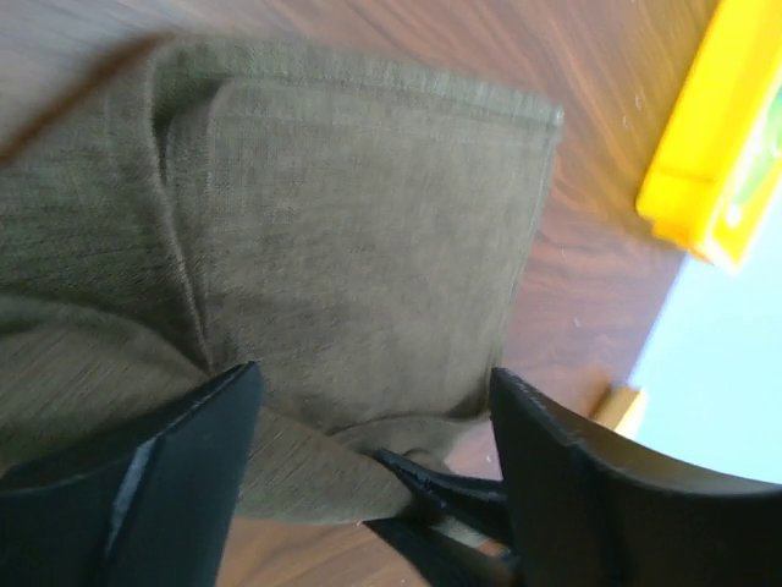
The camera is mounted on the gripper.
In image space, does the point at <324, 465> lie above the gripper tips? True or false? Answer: False.
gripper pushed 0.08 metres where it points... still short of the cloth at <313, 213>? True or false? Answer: False.
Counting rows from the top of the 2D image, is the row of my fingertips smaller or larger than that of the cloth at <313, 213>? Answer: Larger.
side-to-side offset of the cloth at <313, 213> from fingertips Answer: Left by 0.020 metres.
